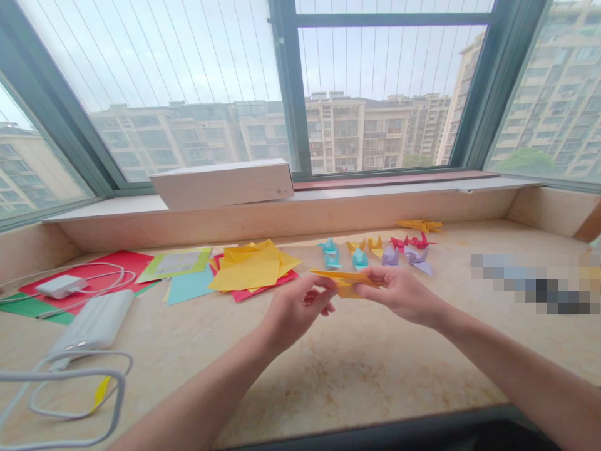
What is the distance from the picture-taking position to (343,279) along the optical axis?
28.1 centimetres

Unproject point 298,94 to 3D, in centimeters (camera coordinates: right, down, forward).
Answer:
(-0.5, -58.5, 65.6)

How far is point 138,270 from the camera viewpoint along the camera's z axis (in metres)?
0.565

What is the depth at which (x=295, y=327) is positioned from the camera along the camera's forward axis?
0.824ft

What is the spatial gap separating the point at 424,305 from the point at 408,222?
509 mm

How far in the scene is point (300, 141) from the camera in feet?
2.404

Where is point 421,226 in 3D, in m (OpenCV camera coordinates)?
(0.416, 0.005, 0.647)

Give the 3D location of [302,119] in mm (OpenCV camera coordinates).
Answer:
(9, -495, 687)

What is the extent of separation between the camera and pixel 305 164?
2.568 feet

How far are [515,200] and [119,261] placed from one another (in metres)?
1.329

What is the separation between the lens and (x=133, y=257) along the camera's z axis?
0.653m

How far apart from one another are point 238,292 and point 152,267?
0.979ft

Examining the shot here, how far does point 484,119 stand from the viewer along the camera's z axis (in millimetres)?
714

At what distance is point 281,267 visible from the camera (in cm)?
49.3

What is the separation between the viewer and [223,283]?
0.457m

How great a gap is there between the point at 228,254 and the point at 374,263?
382 millimetres

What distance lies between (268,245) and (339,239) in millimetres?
231
